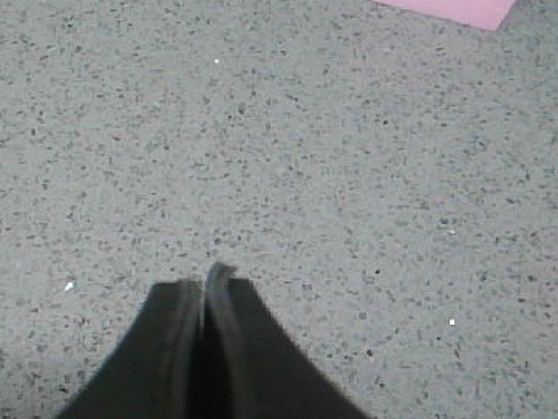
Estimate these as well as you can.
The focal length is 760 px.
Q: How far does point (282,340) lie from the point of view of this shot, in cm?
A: 10.0 centimetres
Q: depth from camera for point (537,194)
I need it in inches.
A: 13.0 inches
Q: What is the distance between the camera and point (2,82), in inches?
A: 12.1 inches
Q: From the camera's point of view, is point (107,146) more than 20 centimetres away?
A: Yes
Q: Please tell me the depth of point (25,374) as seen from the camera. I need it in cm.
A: 25.4 centimetres
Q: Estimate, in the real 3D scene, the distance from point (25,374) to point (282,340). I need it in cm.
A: 18.1 centimetres
